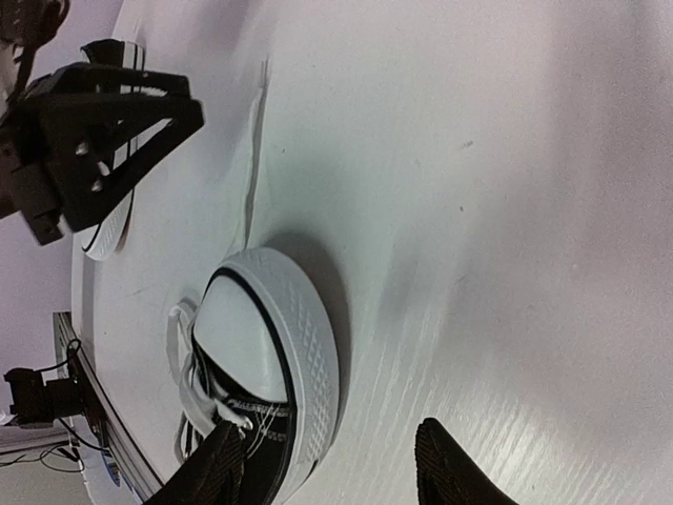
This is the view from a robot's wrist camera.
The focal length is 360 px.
So is the toe cap near [252, 326] left of the fingers, or right of them?

Left

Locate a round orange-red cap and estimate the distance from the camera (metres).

Not in this picture

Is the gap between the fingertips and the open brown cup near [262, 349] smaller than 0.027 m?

Not found

